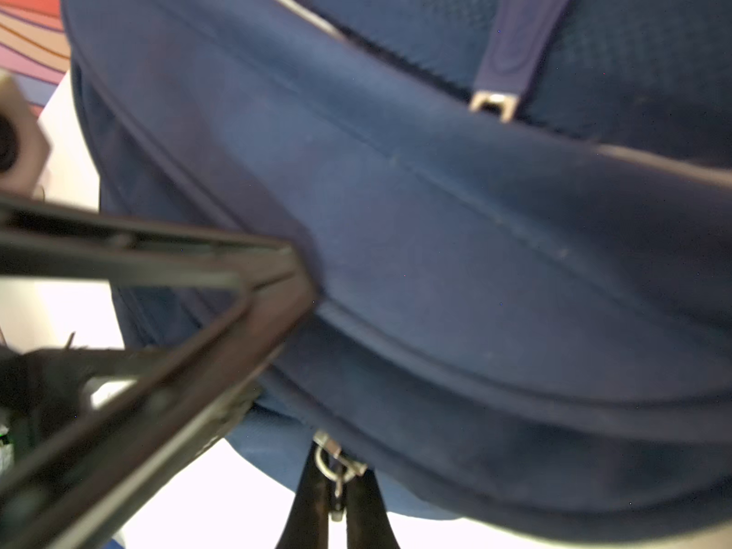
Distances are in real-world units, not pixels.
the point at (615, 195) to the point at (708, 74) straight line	21 millimetres
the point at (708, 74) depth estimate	53 millimetres
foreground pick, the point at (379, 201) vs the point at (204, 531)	the point at (379, 201)
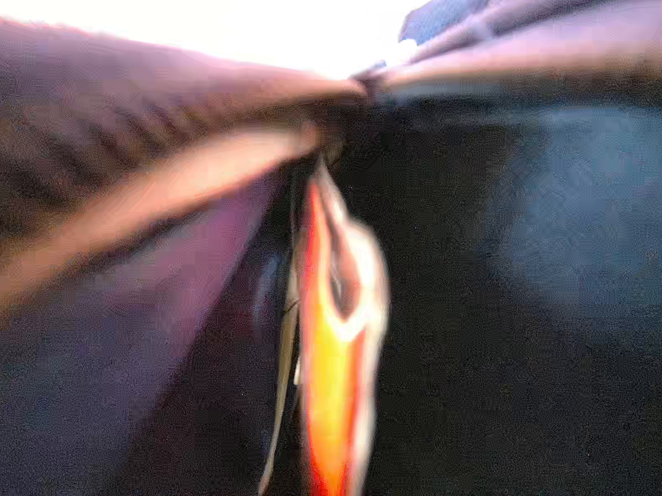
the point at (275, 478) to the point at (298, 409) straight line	28 millimetres
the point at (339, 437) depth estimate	71 millimetres
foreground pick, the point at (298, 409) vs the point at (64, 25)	the point at (64, 25)
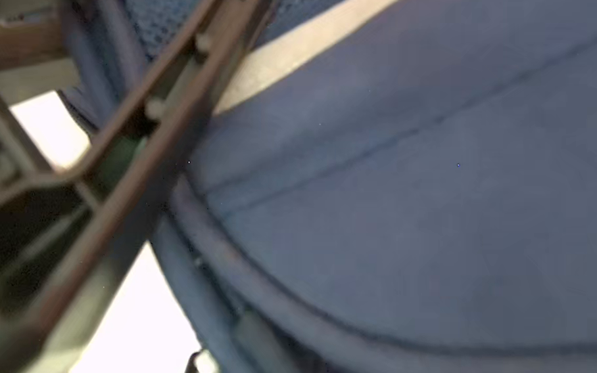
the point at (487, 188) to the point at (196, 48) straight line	49 millimetres
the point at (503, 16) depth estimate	64 millimetres
